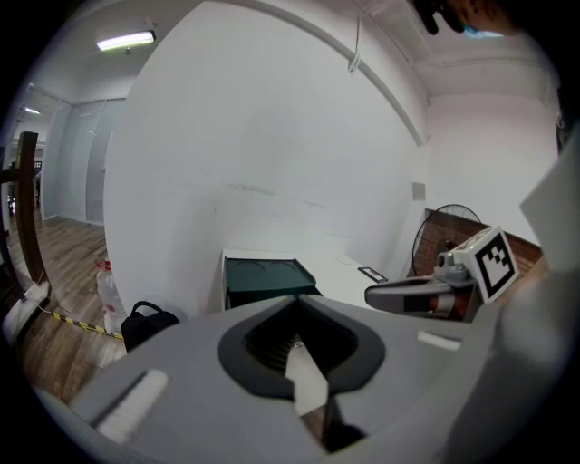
How far from the camera would you say the spot at pixel (304, 183) is? [cm]
63.7

How far away does the spot at pixel (269, 232) sit from the point where this was shot? [cm]
63.8

How far is the spot at pixel (286, 195) from where the picture was taken? [cm]
61.8

Find the real distance, not the image one, between the spot at pixel (304, 183) and the spot at pixel (269, 232). [cm]
29.0

